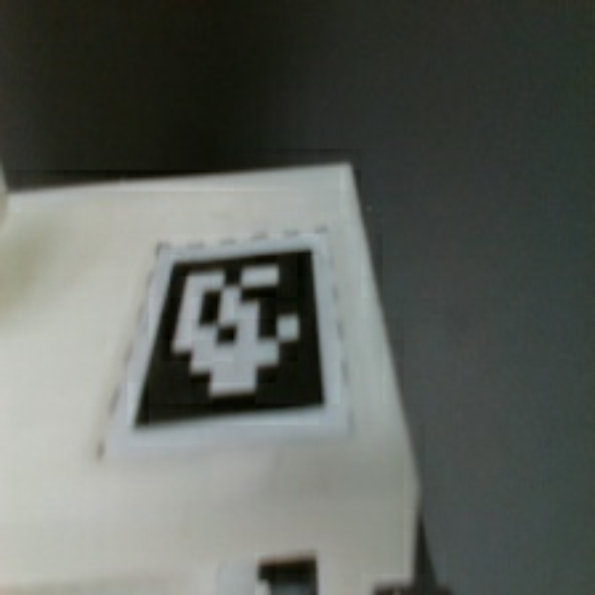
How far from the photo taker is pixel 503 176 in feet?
0.451

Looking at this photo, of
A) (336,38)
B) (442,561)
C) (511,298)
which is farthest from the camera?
(442,561)

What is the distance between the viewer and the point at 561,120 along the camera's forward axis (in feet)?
0.441

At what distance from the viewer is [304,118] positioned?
127 mm

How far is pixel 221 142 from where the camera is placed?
0.128m

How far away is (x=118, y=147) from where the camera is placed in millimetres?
125

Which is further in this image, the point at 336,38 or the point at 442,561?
the point at 442,561

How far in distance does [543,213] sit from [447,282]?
0.034m

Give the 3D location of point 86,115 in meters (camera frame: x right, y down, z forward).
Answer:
(-0.063, -0.029, 0.123)

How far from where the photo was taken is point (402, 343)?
0.149 metres

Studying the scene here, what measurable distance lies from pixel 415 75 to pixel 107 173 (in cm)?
9.4

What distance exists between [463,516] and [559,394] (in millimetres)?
45

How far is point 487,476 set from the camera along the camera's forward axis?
0.549ft

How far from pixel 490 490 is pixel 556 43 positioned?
9.6 cm

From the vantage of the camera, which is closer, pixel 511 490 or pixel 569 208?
pixel 569 208

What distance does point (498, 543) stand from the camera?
176mm

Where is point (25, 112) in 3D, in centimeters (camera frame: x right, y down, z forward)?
(-8.0, -2.9, 12.1)

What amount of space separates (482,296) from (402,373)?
0.103 ft

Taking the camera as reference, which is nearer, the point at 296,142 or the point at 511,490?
the point at 296,142

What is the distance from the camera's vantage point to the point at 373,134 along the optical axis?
130 mm

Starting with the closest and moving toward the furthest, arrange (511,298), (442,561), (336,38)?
(336,38) → (511,298) → (442,561)

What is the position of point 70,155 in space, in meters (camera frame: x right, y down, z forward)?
(-0.069, -0.023, 0.125)

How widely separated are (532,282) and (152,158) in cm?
12.9
